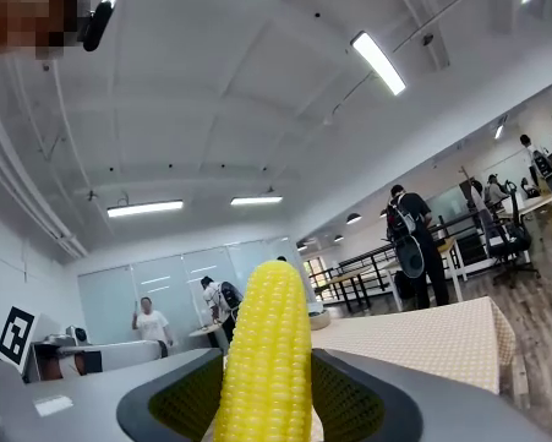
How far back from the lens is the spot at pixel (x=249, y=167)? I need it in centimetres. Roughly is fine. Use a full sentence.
Seen from the camera, the spot at pixel (x=249, y=167) lies at a depth of 415 centimetres.
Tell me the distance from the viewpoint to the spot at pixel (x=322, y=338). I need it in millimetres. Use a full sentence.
In this image, the depth of the spot at pixel (x=322, y=338) is roughly 797 millimetres.
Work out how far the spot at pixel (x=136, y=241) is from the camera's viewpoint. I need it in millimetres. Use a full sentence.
From the lens, the spot at pixel (x=136, y=241) is about 3167 millimetres away.
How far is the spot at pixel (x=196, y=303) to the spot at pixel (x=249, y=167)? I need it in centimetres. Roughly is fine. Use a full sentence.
The real-world distance between the spot at pixel (x=196, y=303) and the spot at pixel (x=249, y=167) is approximately 315 centimetres.
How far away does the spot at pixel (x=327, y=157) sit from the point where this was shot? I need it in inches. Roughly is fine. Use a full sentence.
The estimated depth of the spot at pixel (x=327, y=157) from the camera is 172 inches.
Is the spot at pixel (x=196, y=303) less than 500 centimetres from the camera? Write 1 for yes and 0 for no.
1
